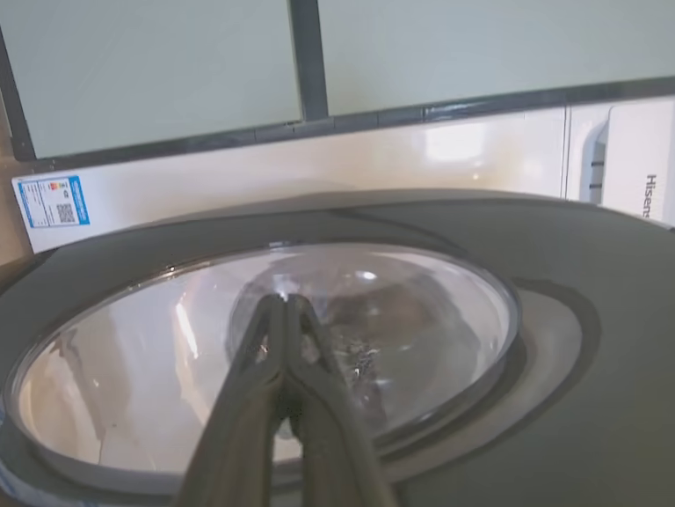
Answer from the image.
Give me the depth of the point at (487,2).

Around 40.9 cm.

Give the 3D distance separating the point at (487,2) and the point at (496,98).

Around 8.7 cm.

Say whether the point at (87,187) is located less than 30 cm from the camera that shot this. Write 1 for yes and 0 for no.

0

